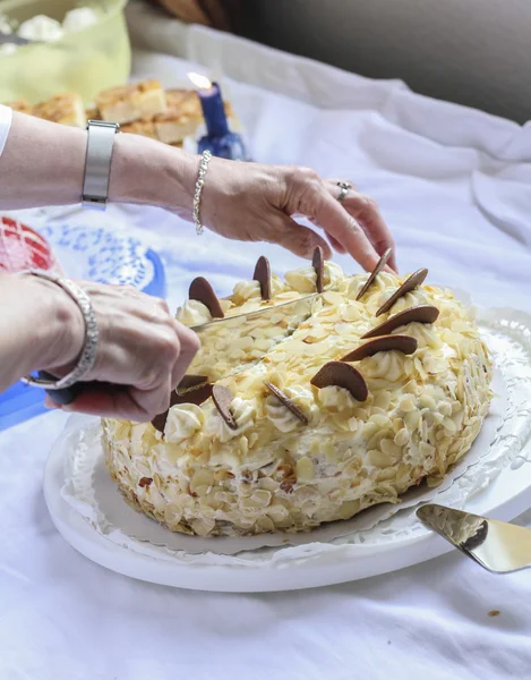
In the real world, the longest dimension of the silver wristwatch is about 7 cm.
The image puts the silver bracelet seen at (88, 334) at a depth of 79 cm.
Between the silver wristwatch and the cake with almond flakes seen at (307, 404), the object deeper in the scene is the silver wristwatch.
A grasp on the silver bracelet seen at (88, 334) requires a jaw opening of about 6 cm.
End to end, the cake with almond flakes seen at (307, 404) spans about 24 cm.
